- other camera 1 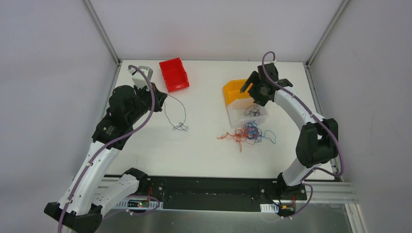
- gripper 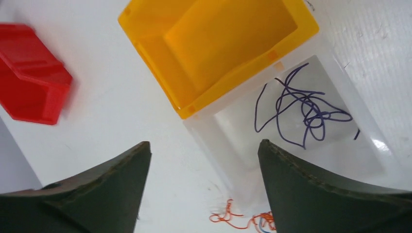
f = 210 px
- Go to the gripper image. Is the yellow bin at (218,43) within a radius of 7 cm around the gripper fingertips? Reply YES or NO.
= NO
